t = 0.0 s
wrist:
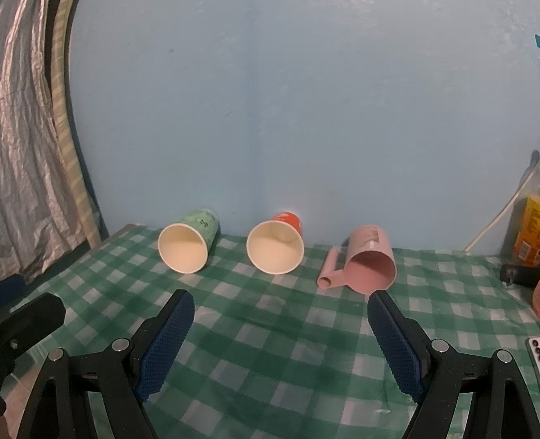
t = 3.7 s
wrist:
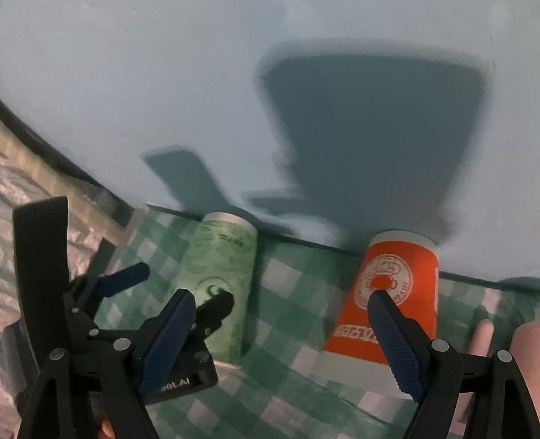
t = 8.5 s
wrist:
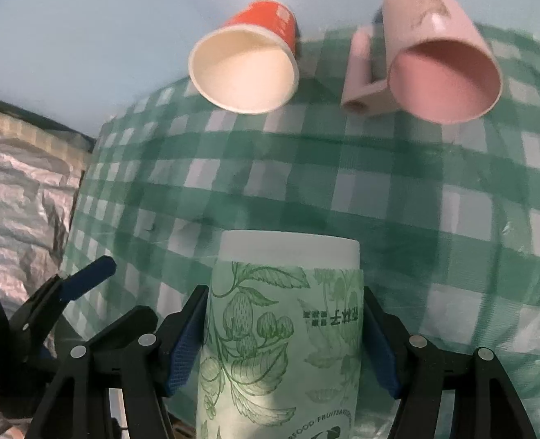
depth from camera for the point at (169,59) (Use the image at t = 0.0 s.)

16 inches

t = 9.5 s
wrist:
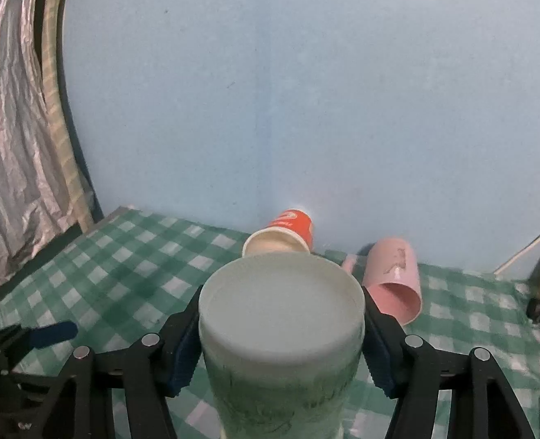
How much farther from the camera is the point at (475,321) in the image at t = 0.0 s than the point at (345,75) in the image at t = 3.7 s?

6 inches

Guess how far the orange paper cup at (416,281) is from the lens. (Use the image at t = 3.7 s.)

5 inches

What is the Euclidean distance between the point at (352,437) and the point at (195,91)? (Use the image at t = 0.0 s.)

21 inches

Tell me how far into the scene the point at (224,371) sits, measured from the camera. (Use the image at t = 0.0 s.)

9 inches

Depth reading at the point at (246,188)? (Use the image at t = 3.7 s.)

8 inches

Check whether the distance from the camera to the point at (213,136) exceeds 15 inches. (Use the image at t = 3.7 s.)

no

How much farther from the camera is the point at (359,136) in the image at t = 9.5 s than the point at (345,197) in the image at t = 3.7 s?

5 inches

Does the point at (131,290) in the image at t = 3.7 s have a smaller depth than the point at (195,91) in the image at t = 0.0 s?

yes

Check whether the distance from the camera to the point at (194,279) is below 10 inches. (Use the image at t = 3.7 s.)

yes

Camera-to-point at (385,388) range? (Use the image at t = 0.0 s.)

8 inches

